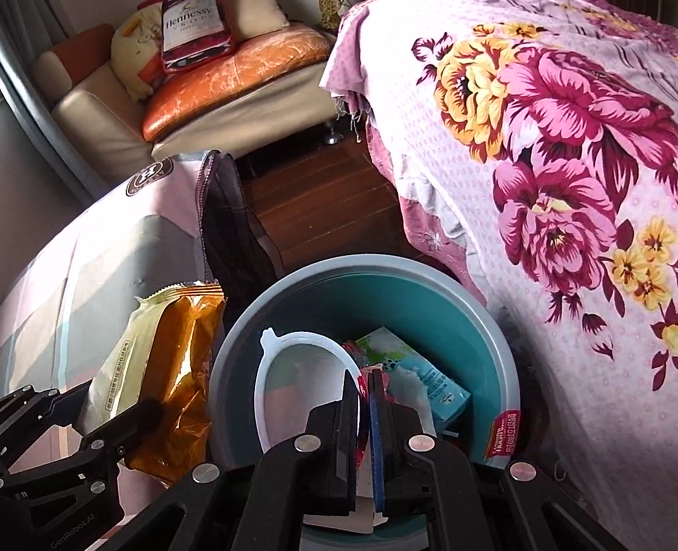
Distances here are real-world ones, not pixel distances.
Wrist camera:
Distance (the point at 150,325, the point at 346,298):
183 mm.
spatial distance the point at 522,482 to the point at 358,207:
913 mm.
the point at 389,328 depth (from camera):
343 mm.
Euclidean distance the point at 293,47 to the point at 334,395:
1029 mm.
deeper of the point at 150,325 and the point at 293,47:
The point at 293,47.
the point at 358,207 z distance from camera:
934 mm.
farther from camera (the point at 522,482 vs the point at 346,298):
The point at 346,298.
